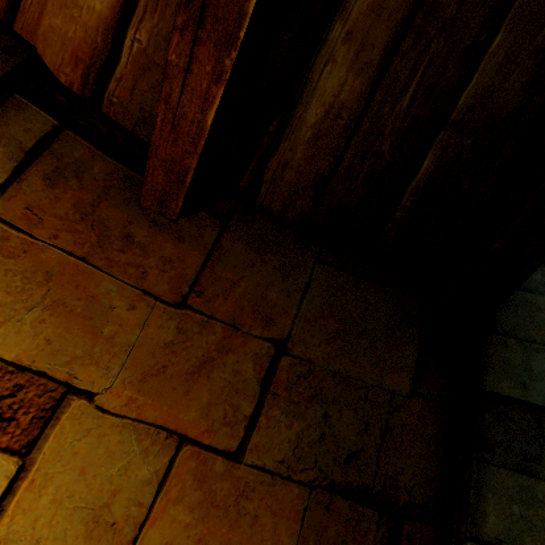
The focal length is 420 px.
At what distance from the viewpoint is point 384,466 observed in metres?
2.29

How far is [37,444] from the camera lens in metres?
2.10

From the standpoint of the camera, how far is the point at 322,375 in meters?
2.50

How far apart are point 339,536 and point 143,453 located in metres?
1.04

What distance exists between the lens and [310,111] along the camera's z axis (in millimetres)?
2077

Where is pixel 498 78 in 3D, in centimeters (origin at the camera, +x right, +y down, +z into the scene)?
(92, -79, 157)

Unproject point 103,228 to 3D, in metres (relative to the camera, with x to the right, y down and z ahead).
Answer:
(-0.93, -0.26, 2.51)

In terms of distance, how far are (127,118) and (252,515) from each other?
231cm

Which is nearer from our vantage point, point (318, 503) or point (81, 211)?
point (318, 503)

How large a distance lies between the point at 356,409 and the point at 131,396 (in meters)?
1.20

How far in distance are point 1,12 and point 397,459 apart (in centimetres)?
315

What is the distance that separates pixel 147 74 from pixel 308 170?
1.00 meters

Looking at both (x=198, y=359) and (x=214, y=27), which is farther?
(x=198, y=359)

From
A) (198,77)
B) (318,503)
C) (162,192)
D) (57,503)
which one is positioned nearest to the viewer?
(198,77)

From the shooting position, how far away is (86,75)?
8.11 ft

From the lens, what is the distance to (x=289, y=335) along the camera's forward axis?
258cm

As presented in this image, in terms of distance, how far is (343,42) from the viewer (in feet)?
5.60

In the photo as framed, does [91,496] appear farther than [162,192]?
No

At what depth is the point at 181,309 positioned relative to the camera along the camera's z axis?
251cm

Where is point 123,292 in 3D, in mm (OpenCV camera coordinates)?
(-793, 96, 2442)

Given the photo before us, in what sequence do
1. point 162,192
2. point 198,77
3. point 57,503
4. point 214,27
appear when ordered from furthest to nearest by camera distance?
point 162,192
point 57,503
point 198,77
point 214,27

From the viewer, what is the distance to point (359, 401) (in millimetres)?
2442

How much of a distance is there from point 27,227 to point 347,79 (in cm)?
178
